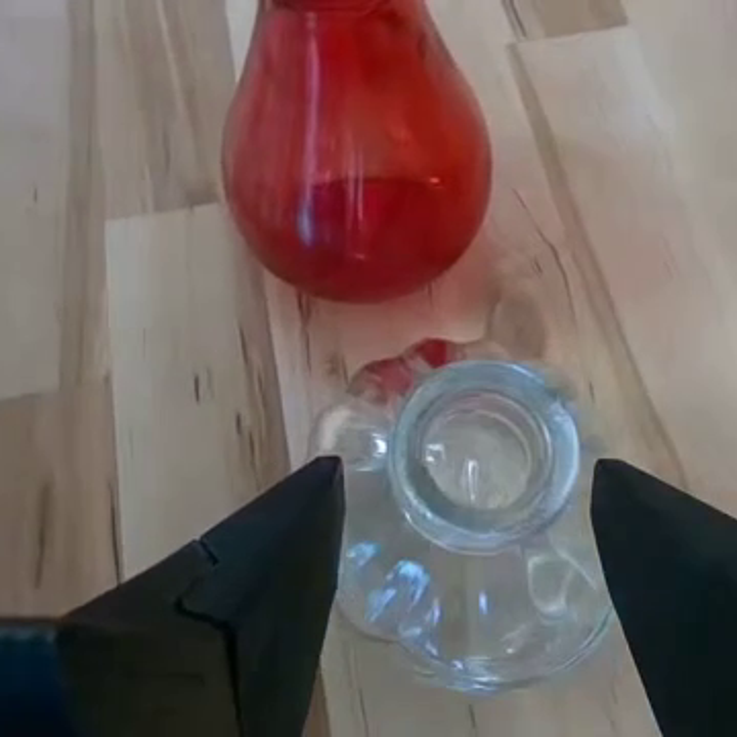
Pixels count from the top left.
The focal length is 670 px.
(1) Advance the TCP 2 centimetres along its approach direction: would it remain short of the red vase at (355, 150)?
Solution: yep
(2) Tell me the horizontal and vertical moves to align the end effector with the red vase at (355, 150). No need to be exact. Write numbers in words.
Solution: two centimetres to the left; five centimetres up
